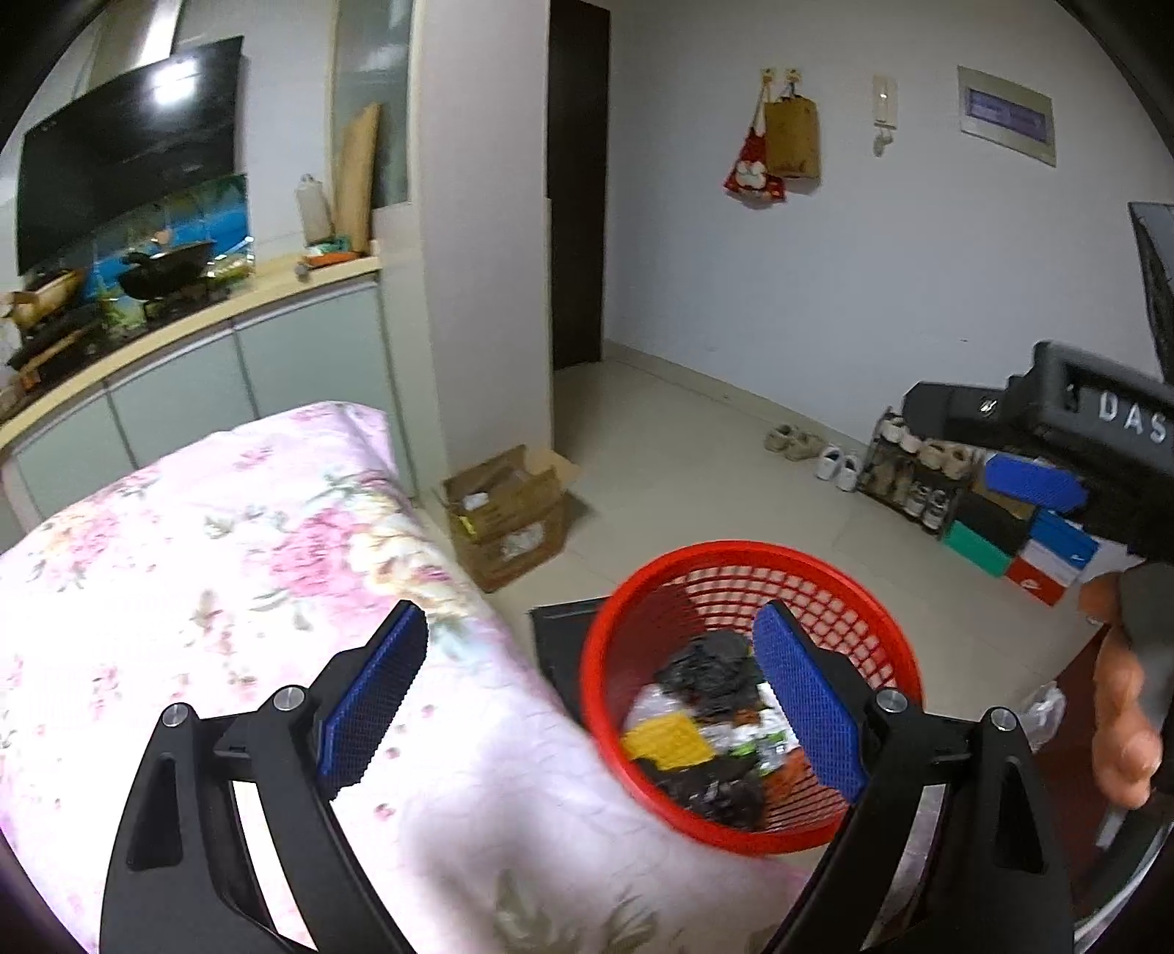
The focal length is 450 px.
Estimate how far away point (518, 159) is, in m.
0.76
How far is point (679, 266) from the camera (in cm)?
187.8
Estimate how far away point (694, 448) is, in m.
1.68
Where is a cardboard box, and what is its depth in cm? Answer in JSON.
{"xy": [515, 521], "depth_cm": 104.3}
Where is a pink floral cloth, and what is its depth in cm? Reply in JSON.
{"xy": [213, 577], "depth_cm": 22.1}
